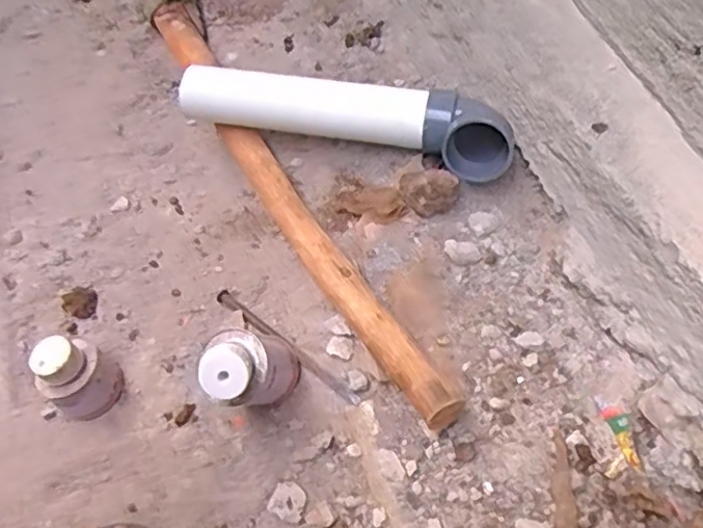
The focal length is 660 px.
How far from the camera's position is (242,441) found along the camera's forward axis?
2.035ft

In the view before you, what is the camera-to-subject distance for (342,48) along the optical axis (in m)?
0.804

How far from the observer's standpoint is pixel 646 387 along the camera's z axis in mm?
536

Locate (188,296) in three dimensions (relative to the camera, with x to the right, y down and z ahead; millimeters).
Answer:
(-177, 36, 713)

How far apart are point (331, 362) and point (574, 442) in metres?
0.226

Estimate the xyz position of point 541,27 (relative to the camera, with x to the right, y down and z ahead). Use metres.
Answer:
(0.176, -0.219, 0.608)

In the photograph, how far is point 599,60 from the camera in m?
0.577

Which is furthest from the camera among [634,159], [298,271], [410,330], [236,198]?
[236,198]

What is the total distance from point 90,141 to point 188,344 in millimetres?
350

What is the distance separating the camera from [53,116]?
2.995 feet

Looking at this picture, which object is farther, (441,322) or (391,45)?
(391,45)

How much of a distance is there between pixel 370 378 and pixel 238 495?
0.163m

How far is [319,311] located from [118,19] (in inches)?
25.07

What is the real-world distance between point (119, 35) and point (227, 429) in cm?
65.7

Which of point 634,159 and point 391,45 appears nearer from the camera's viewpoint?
point 634,159

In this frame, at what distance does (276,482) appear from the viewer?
596 mm

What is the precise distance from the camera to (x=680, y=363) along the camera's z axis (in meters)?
0.509

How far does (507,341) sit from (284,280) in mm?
237

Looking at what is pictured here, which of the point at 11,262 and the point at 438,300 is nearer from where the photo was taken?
the point at 438,300

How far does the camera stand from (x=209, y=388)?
0.529 metres

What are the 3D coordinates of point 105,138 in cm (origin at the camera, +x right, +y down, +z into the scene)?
(-32.3, -16.4, 86.0)

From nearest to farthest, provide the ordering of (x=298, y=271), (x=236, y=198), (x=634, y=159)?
(x=634, y=159) < (x=298, y=271) < (x=236, y=198)

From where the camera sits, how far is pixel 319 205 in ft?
2.372
